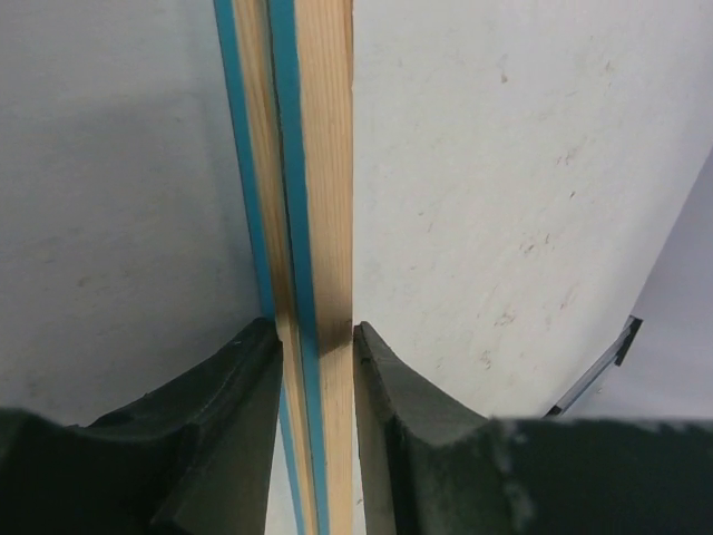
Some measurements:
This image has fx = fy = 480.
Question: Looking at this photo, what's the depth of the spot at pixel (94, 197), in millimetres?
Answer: 97 millimetres

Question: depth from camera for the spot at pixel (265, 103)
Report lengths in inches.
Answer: 4.2 inches

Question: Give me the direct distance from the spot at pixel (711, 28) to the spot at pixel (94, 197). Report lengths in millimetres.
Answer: 383 millimetres

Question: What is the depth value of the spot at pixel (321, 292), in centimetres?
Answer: 13.5 centimetres

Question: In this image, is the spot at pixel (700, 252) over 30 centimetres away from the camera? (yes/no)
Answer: Yes

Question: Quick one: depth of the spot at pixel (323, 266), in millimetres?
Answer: 132 millimetres

